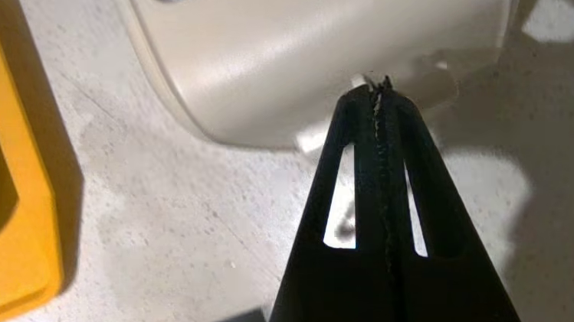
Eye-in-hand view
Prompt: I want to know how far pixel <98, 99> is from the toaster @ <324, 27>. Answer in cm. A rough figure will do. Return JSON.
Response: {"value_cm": 27}

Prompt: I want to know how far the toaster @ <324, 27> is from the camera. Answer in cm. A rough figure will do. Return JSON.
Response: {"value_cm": 15}

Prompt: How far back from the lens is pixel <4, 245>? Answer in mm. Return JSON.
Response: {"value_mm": 402}

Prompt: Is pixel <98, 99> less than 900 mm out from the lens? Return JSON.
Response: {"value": true}

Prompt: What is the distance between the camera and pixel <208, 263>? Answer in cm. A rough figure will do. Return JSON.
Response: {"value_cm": 35}

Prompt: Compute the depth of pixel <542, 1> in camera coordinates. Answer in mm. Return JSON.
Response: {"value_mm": 274}

